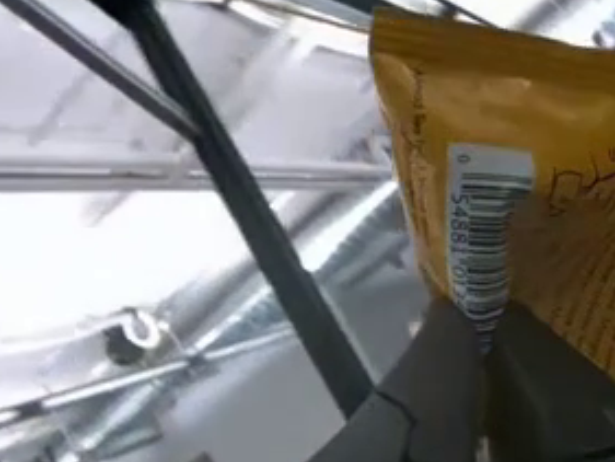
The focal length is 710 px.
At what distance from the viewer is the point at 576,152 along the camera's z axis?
0.313ft

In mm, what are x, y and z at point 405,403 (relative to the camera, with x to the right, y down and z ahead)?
(10, 17, 70)

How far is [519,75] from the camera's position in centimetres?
9.6

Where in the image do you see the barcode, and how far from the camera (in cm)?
(473, 301), 9.7 cm

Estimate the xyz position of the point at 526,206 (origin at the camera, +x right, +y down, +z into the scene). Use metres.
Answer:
(0.031, -0.003, 0.097)

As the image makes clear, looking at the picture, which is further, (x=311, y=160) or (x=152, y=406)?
(x=152, y=406)

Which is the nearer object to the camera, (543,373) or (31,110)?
(543,373)

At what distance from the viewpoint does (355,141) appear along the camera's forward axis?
4703 millimetres

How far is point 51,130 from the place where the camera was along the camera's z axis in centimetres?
321.0

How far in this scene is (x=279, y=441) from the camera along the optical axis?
4879mm

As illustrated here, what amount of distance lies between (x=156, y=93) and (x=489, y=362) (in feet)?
2.638

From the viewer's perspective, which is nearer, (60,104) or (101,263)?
(60,104)

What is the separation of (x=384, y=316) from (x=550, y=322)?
5336 millimetres

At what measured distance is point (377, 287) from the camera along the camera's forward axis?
215.60 inches

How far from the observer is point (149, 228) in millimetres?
4067

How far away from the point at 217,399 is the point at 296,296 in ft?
14.871

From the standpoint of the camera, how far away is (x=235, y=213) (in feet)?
2.629

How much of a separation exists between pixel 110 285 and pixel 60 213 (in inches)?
31.18
